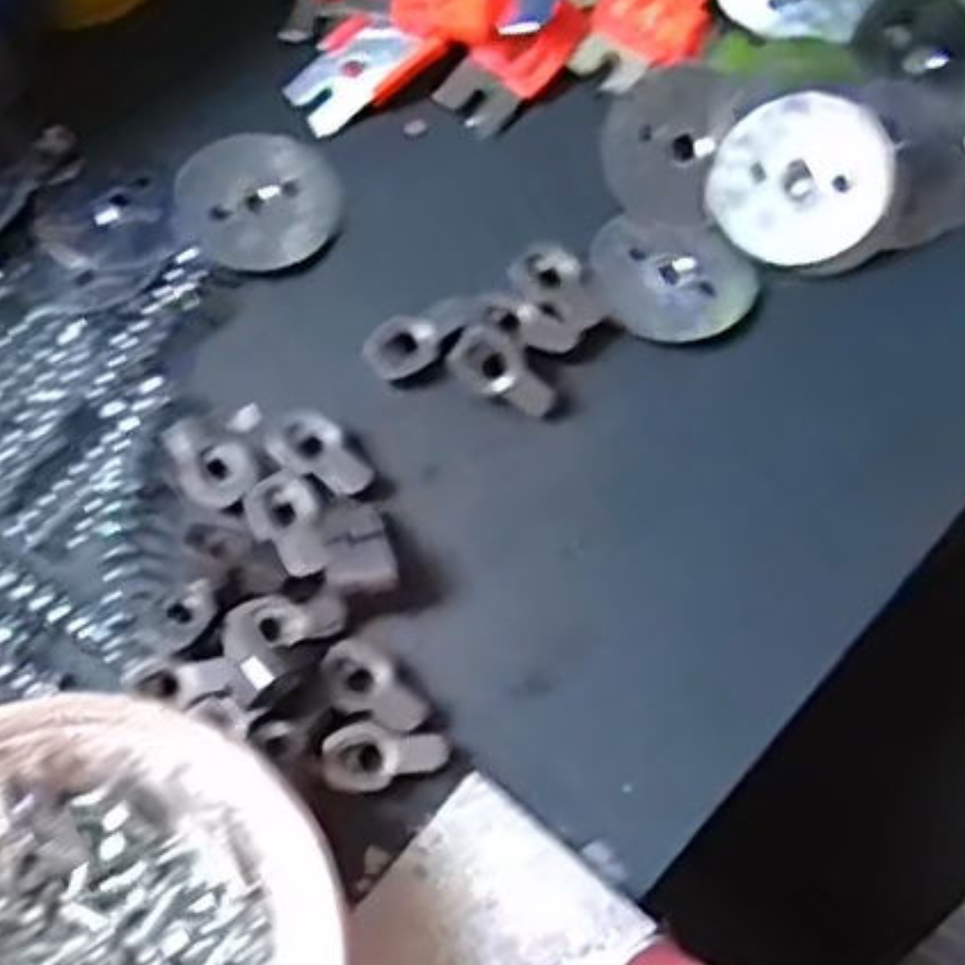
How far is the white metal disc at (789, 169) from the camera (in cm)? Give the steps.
Edges: (704, 182), (897, 182)
Real span ≈ 5.5 cm
Span in the image = 897 - 704 = 193 px
Focal length ≈ 1360 px
Distance from the camera = focal length * real span / span in the image = 1360 * 5.5 / 193 = 38.8 cm
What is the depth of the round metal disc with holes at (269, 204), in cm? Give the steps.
Edges: (173, 204), (344, 204)
Real span ≈ 5.0 cm
Span in the image = 344 - 173 = 171 px
Distance from the camera = focal length * real span / span in the image = 1360 * 5.0 / 171 = 39.8 cm
